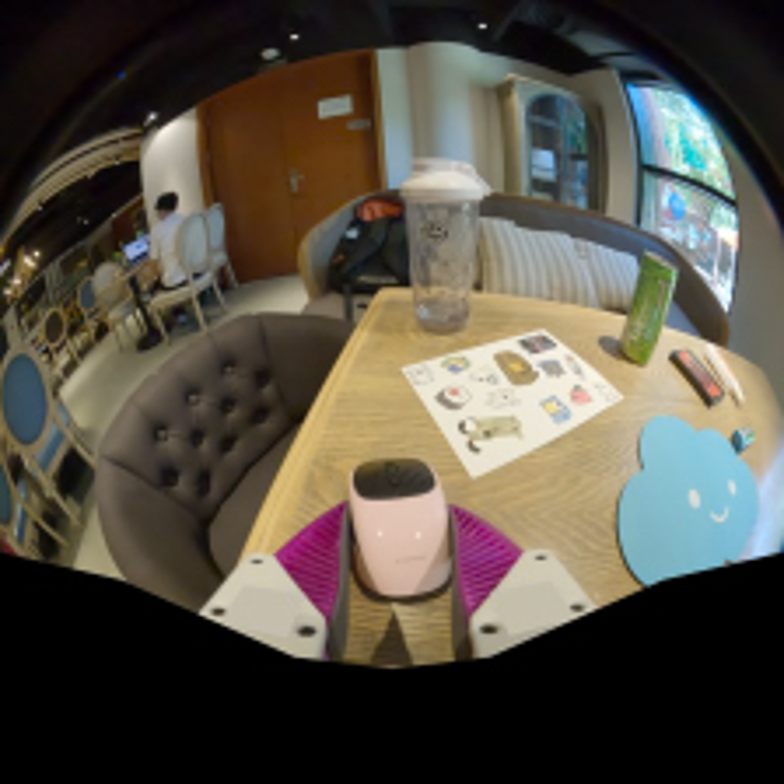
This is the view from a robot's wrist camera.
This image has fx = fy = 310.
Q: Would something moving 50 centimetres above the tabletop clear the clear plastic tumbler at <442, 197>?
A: Yes
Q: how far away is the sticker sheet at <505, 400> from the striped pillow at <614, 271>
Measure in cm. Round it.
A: 114
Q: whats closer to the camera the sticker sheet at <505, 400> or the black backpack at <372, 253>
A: sticker sheet
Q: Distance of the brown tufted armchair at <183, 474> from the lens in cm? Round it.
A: 44
